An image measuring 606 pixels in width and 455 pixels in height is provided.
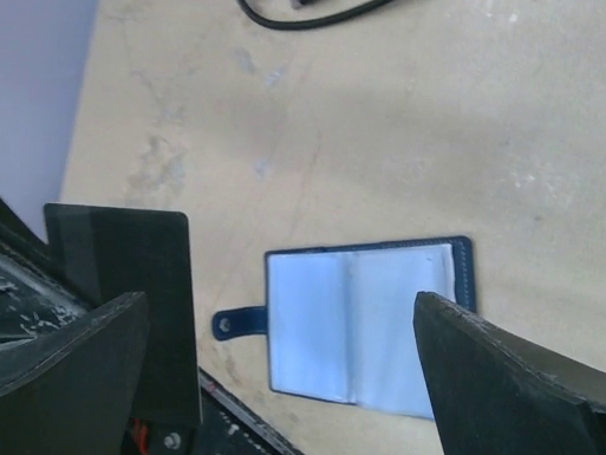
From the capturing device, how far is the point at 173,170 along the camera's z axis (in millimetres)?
479

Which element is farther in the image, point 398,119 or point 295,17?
point 295,17

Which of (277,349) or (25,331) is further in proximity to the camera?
(277,349)

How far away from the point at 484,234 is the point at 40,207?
581 mm

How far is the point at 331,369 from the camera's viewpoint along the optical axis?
1.117 ft

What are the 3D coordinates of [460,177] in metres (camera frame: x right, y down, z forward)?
(0.089, -0.028, 0.295)

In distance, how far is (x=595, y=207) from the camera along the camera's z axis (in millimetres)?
250

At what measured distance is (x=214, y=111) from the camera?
44.2cm

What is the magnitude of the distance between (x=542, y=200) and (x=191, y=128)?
307 mm

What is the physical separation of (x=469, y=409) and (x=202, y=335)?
1.189ft

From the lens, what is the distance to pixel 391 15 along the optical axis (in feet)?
1.077

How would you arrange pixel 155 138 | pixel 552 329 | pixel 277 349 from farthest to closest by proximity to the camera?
pixel 155 138 → pixel 277 349 → pixel 552 329

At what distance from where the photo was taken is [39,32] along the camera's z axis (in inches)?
23.44

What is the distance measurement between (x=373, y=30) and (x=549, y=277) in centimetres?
18.9

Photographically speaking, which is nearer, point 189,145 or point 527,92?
point 527,92

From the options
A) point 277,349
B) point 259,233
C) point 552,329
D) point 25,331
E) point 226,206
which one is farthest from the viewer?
point 226,206

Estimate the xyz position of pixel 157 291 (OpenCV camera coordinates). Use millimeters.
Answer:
(-50, 22, 174)

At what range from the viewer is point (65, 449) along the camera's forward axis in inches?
3.58

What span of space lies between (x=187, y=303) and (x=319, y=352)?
0.190 m

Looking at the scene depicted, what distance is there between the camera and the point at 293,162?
380mm

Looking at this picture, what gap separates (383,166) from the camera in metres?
0.329

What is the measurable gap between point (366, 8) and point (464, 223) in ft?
0.510

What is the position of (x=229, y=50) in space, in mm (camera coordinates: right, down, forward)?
(-63, -151, 431)
